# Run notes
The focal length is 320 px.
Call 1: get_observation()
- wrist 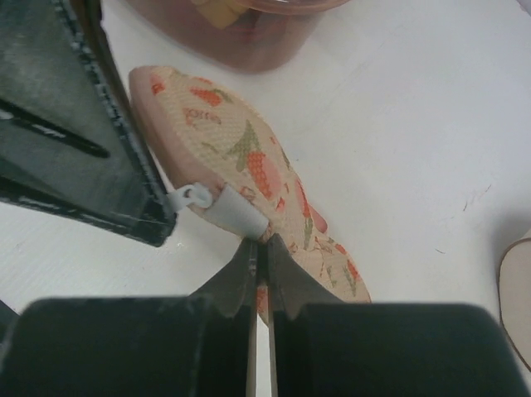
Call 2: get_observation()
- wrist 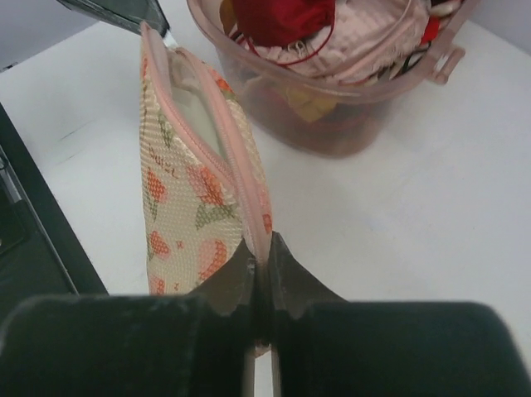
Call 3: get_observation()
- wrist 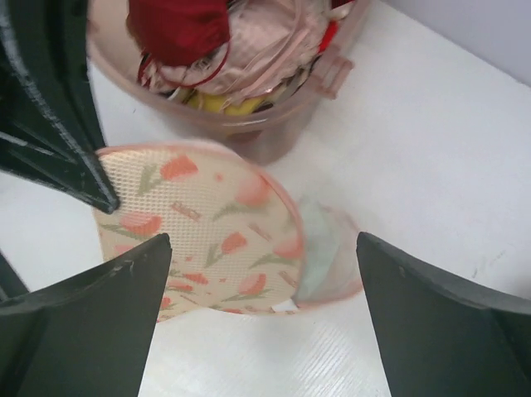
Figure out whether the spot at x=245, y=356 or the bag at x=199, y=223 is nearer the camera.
the bag at x=199, y=223

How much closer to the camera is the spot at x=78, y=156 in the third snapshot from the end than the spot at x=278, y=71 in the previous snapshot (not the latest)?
21.4 cm

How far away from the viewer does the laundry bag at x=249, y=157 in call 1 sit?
14.1 cm

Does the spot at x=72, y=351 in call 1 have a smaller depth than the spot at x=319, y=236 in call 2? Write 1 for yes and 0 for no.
1

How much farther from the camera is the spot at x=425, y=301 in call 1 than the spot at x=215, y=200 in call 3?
16.2 cm

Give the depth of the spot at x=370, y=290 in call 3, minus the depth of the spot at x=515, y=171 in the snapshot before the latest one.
-29.3 cm

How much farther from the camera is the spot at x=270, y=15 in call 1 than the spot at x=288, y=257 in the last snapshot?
4.8 cm

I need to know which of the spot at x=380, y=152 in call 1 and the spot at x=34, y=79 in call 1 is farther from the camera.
the spot at x=380, y=152 in call 1

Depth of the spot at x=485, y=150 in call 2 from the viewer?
44.0 cm

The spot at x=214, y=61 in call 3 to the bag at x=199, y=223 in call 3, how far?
24.2 cm

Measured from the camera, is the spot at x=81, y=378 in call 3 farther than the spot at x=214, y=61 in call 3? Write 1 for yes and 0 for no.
0

